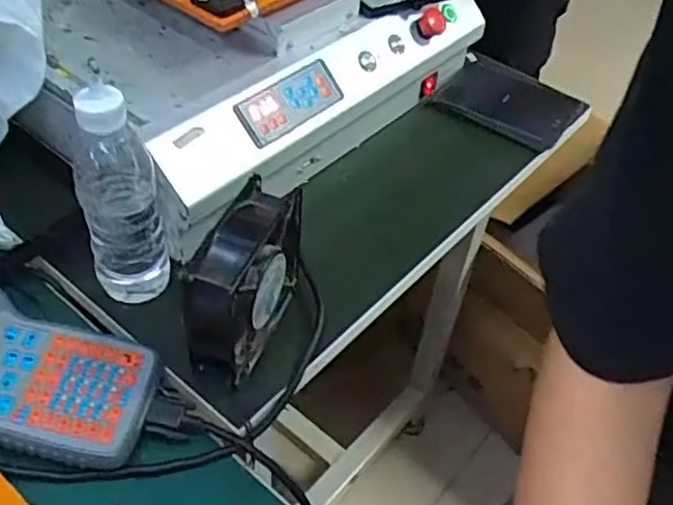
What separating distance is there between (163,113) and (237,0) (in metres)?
0.12

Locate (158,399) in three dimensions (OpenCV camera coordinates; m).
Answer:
(-0.131, 0.108, 0.492)

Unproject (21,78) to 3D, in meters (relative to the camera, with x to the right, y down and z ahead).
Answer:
(-0.285, -0.158, 0.606)

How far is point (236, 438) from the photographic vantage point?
49.3cm

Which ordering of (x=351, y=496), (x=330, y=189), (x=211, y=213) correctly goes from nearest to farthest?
(x=211, y=213) < (x=330, y=189) < (x=351, y=496)

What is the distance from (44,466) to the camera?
46.6cm

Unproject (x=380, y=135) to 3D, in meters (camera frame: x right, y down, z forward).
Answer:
(0.049, -0.131, 0.747)

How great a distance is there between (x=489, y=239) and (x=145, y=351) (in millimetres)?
614

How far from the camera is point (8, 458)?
462 mm

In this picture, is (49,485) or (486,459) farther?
(486,459)

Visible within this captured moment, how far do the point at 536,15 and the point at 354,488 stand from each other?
0.87 meters

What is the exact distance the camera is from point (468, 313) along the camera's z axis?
126.2 cm

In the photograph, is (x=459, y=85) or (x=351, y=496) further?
(x=351, y=496)

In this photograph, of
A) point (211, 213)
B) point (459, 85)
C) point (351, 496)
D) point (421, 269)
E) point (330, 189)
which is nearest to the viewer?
point (211, 213)

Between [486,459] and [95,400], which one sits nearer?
[95,400]

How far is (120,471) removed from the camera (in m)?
0.47

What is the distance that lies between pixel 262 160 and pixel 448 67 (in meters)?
0.31

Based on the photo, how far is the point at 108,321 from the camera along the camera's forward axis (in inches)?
22.07

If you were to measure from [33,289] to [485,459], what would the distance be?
3.195 ft

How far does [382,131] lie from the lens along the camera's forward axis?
748mm

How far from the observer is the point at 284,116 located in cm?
59.8

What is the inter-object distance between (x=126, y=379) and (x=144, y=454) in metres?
0.06

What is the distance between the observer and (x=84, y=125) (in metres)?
0.45
